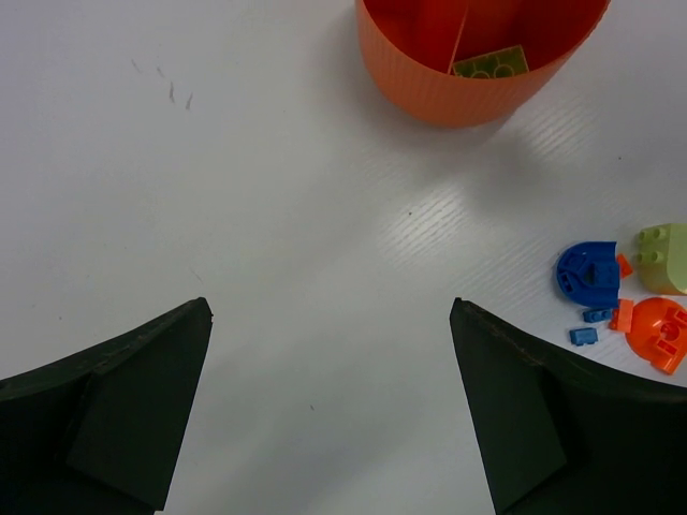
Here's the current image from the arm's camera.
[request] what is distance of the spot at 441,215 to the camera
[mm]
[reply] 320 mm
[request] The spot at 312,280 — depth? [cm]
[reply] 32.3 cm
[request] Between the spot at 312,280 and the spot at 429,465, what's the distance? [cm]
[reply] 16.2 cm
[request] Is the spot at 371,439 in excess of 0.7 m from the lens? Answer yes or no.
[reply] No
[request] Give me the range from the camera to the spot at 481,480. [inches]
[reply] 12.0 in
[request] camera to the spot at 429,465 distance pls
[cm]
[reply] 30.8 cm
